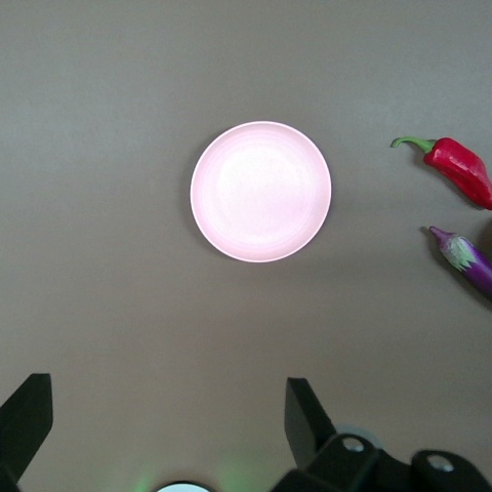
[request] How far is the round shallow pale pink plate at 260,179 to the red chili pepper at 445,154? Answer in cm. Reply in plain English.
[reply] The 3D distance between the round shallow pale pink plate at 260,179 and the red chili pepper at 445,154 comes to 25.2 centimetres.
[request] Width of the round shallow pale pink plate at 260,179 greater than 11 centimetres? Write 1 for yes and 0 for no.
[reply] 1
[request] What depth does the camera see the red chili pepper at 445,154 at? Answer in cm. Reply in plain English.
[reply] The estimated depth of the red chili pepper at 445,154 from the camera is 54.0 centimetres.
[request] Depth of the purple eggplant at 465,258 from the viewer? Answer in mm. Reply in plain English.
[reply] The camera is separated from the purple eggplant at 465,258 by 565 millimetres.
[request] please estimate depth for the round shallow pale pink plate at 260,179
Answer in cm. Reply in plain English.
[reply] In this image, the depth of the round shallow pale pink plate at 260,179 is roughly 57.6 centimetres.
